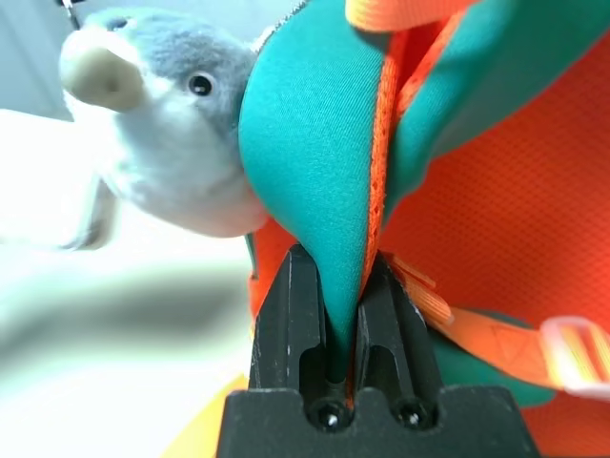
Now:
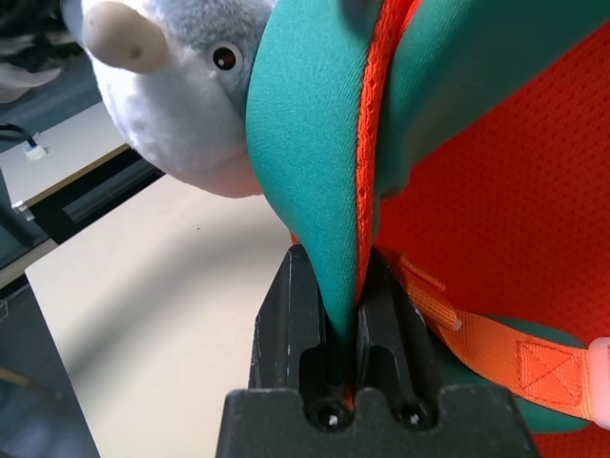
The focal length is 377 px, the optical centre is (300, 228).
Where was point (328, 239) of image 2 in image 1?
moved
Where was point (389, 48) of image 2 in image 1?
moved
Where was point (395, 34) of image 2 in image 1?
moved
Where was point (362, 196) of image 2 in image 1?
moved
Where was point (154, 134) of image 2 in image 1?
moved
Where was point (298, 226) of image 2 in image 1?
moved
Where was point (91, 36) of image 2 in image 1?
moved
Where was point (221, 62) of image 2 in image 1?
moved
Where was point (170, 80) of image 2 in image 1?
moved
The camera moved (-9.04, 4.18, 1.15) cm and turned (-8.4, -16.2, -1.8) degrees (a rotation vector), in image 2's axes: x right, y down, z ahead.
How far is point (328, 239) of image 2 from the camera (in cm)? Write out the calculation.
Match in image 1: it moved, so can't triangulate
Estimated depth ≈ 8.9 cm
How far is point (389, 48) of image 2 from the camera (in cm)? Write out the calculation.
Match in image 1: it moved, so can't triangulate
Estimated depth ≈ 7.8 cm
